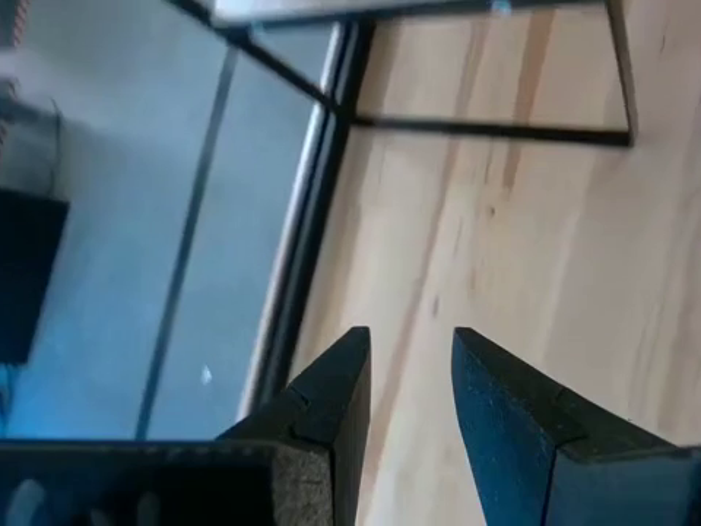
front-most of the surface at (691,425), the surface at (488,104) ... the surface at (691,425)
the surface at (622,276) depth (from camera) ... 0.260 metres
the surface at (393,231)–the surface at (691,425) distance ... 0.214 metres
